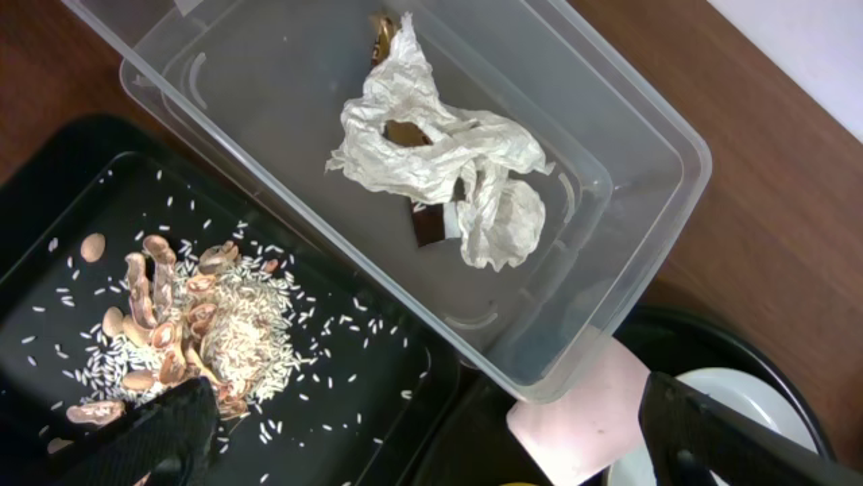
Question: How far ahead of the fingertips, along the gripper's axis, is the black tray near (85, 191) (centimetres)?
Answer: Roughly 19cm.

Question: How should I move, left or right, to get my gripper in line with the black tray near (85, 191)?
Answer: Left.

